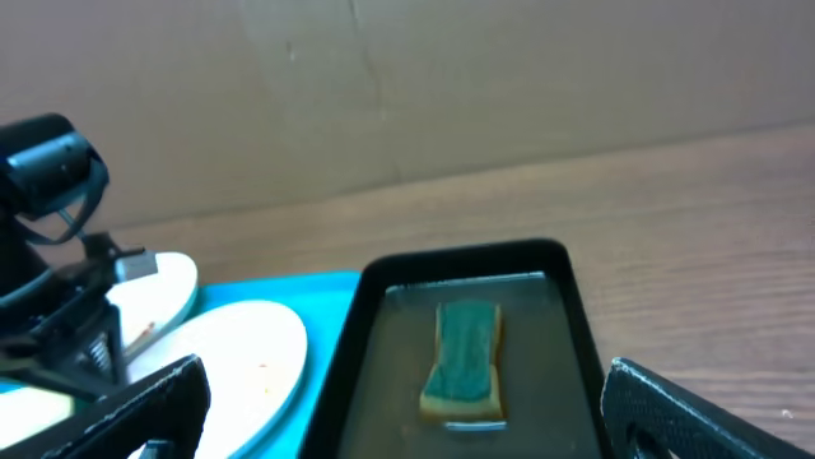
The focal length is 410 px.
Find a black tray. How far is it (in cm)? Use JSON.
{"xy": [366, 422], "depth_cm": 29.8}
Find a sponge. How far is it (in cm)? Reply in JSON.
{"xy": [460, 397], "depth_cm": 26.9}
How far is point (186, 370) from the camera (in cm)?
8.7
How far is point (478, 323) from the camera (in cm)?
32.1
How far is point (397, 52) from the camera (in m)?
0.549
